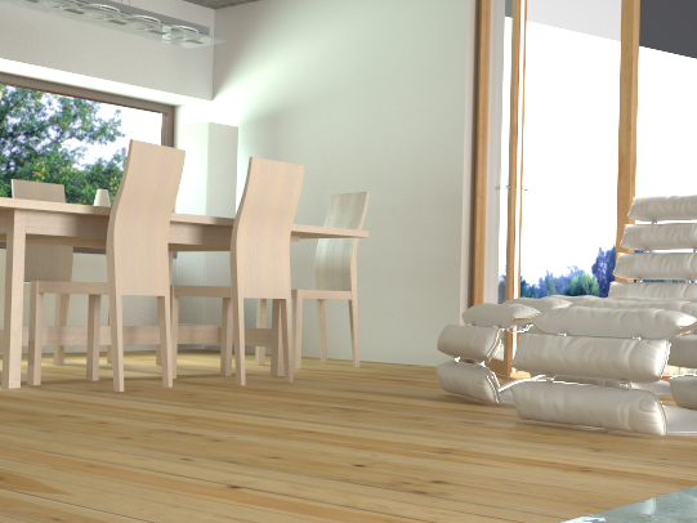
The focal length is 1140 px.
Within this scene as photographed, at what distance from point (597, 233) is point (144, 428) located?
919 inches

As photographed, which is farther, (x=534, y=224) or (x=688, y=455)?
(x=534, y=224)

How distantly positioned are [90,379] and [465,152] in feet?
9.21

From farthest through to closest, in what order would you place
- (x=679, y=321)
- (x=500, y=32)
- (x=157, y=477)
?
(x=500, y=32) → (x=679, y=321) → (x=157, y=477)

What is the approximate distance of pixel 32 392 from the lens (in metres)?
4.45

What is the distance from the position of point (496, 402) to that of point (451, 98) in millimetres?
2953

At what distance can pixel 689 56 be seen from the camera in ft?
20.0

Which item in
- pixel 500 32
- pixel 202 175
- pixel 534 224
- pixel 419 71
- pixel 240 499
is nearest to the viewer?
pixel 240 499

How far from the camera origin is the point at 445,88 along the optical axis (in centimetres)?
693

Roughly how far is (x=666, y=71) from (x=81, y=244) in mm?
3249

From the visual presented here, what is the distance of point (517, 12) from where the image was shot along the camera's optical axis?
600 cm

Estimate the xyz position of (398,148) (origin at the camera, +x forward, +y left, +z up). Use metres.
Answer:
(7.13, -0.31, 0.70)

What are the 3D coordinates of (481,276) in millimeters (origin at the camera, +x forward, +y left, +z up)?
(6704, -778, -87)

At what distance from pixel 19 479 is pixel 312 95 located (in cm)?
545

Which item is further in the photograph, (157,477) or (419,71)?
(419,71)

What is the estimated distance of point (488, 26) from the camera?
6709mm

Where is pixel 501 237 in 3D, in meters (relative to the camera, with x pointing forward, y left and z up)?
(6.21, -0.83, 0.13)

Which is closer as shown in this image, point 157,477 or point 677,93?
point 157,477

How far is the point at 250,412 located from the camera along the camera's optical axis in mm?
3906

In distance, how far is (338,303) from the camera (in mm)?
7397

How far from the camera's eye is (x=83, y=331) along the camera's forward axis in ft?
17.7

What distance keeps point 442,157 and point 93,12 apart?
2377 mm

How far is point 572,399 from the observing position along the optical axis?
3.62 meters
